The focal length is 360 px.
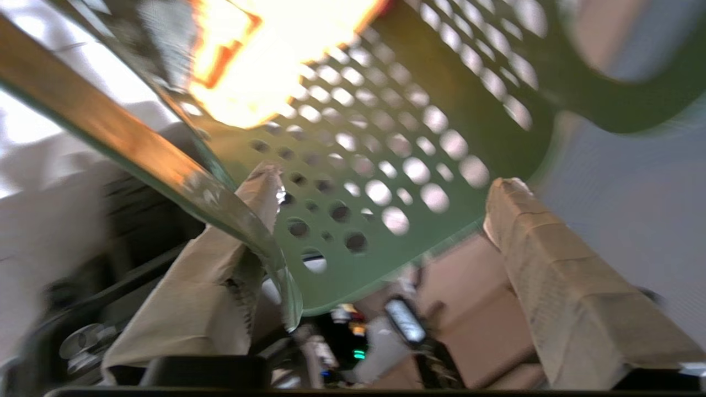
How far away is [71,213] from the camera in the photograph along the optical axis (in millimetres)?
473

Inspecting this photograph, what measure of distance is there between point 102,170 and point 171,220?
0.13 m

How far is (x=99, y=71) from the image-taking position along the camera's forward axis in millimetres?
428

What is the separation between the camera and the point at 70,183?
46.0cm

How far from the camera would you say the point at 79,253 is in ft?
1.63

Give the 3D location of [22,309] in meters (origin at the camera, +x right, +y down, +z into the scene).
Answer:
(-0.456, 0.151, 0.501)

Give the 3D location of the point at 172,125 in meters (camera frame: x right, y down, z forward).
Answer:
(-0.243, -0.104, 0.493)

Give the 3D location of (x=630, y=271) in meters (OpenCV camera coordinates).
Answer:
(0.690, 0.171, 0.873)

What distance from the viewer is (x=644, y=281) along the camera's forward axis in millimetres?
856

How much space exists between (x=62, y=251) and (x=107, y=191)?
0.11 metres

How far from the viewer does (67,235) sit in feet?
1.58

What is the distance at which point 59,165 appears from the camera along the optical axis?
44.7 cm

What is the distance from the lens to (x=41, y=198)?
45.3 cm

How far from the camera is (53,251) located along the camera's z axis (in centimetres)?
48.1
